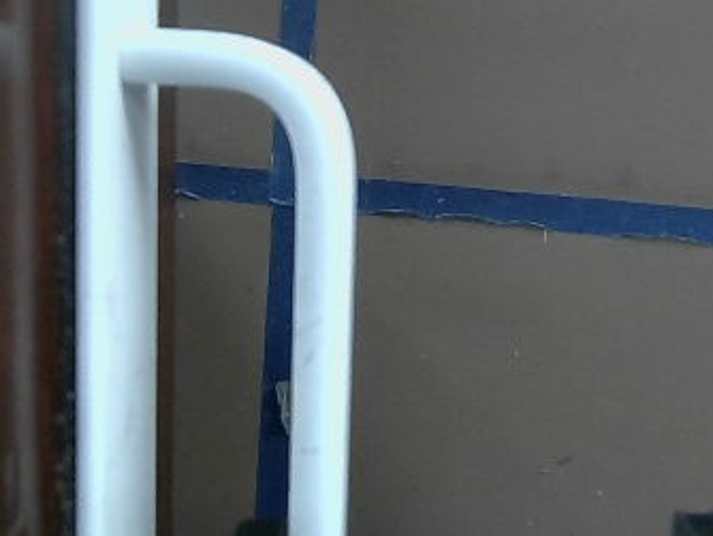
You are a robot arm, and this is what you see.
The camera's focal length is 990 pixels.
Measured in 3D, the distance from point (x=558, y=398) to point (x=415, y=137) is 3.2 inches.
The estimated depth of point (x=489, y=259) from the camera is 10.6 inches.
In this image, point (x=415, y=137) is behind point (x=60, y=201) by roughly 5.5 inches.
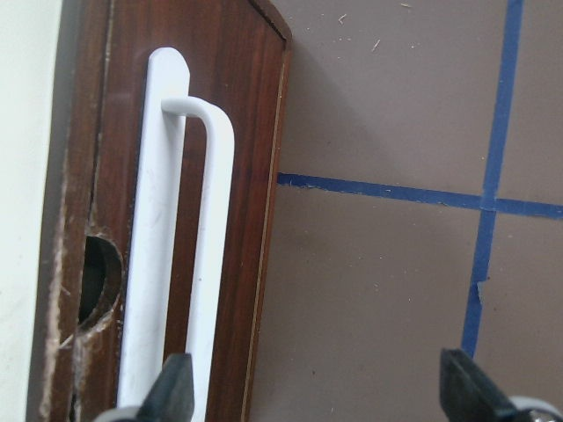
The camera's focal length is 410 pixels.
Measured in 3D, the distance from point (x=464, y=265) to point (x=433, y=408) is 4.2 inches.
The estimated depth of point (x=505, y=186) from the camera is 11.0 inches.
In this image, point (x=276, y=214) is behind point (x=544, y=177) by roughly 2.6 inches.
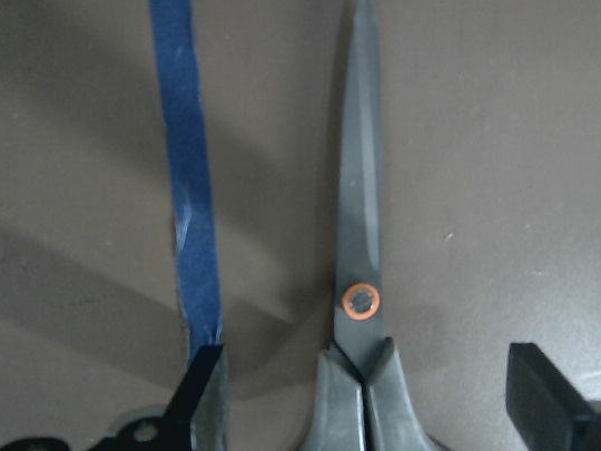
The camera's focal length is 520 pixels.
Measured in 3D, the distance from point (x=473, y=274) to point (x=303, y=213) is 2.2 inches.
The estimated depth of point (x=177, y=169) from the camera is 5.3 inches.
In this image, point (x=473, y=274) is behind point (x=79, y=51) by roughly 1.2 inches.
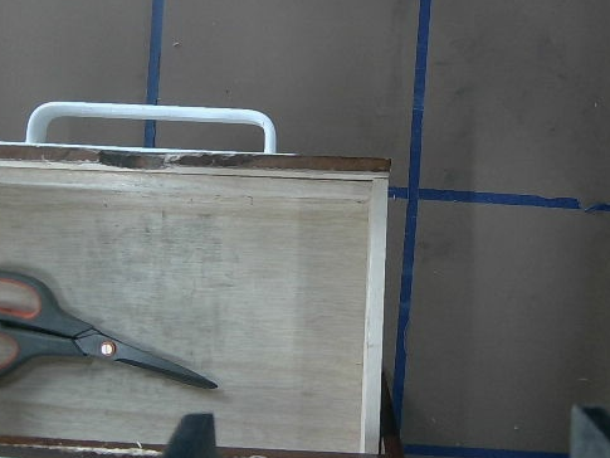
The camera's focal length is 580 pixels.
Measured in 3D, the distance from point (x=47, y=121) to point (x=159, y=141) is 5.5 inches.
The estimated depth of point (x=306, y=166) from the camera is 14.1 inches.
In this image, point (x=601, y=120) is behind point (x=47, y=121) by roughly 4.1 inches.
